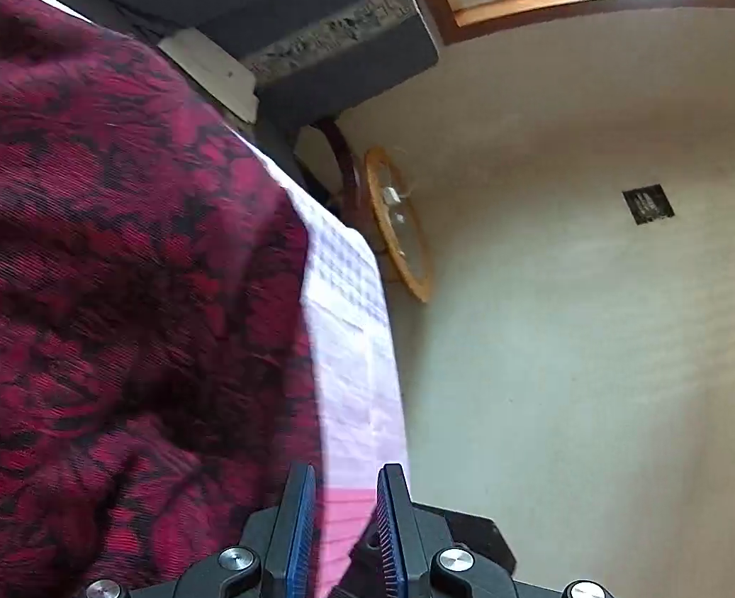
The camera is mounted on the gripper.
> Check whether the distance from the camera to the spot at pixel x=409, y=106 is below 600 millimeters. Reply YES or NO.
NO
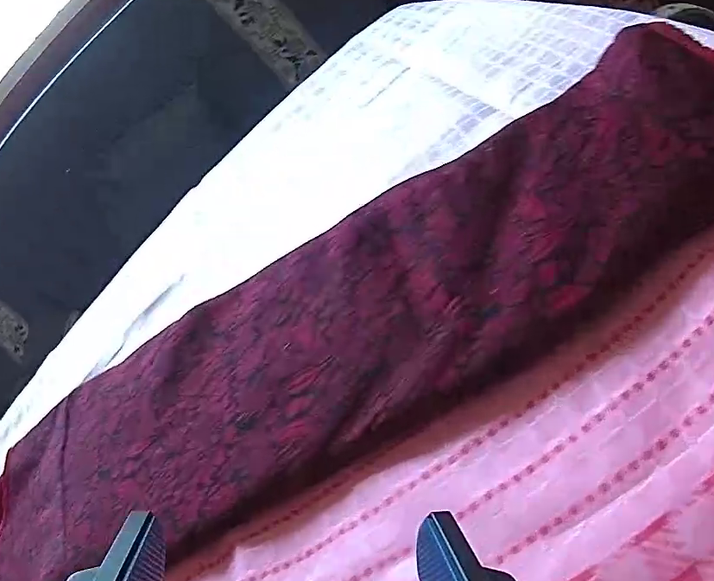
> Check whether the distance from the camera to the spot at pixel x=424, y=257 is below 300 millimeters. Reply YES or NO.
YES
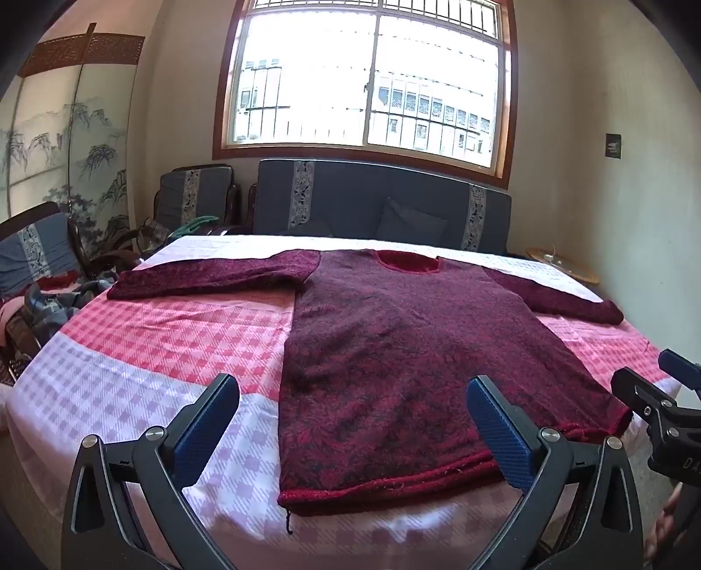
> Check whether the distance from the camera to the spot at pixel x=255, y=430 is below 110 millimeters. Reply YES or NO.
NO
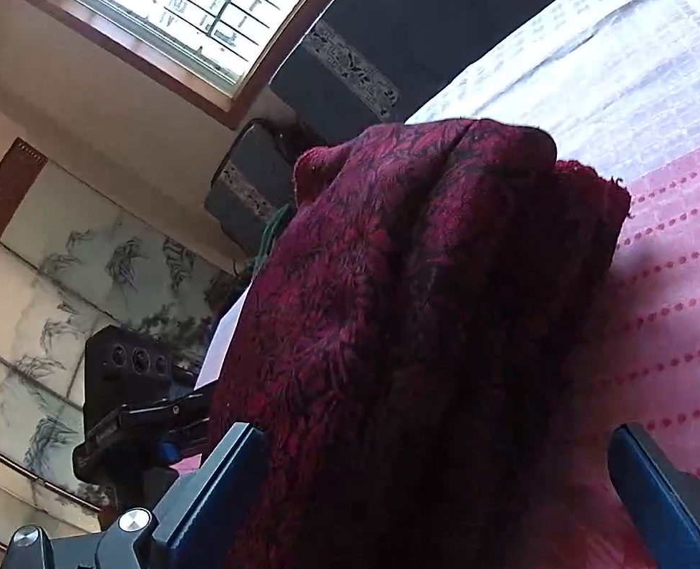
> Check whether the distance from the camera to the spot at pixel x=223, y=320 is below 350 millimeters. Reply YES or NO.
NO
